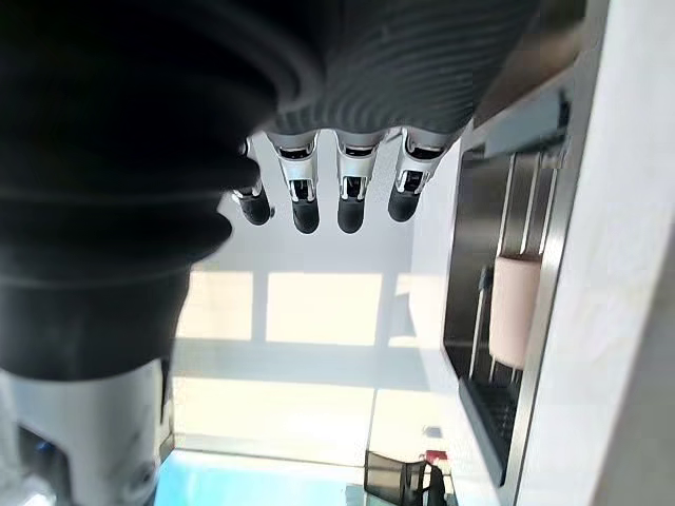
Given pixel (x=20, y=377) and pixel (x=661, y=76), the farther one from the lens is pixel (x=661, y=76).
